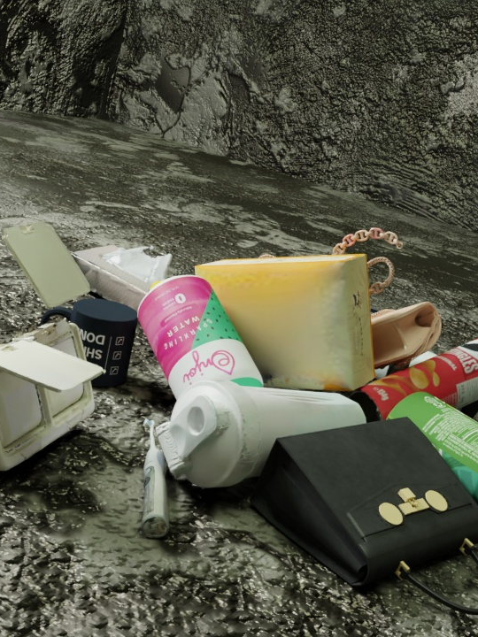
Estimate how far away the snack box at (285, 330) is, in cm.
92.2
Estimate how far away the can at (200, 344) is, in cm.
85.7
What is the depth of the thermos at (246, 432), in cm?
76.7
